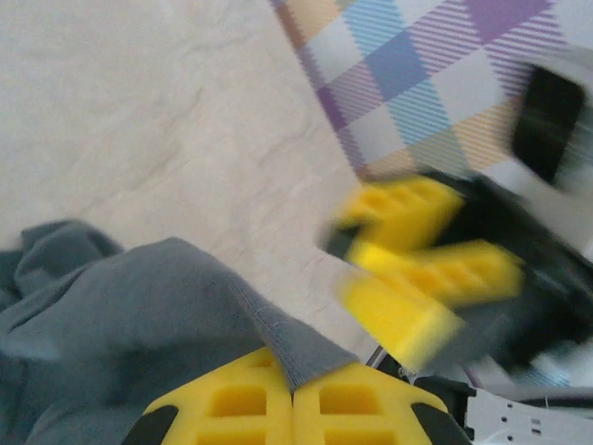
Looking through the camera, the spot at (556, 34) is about 0.504 meters away.
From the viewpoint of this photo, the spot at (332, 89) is 0.722 meters away.
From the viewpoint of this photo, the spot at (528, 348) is 0.157 meters away.
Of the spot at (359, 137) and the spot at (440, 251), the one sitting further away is the spot at (359, 137).
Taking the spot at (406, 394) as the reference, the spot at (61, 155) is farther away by 0.280 meters.
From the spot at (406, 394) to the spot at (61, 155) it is 0.382 meters.
